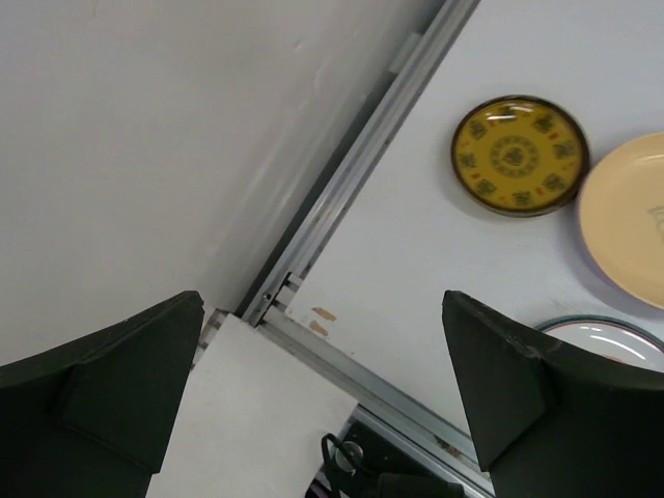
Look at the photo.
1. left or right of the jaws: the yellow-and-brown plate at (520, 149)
Right
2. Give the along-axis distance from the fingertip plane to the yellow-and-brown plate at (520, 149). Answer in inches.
Around 12.2 inches
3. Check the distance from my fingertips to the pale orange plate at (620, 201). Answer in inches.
Around 17.3 inches
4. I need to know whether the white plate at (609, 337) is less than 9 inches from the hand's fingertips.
No
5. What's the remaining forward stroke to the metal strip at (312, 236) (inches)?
Around 10.8 inches
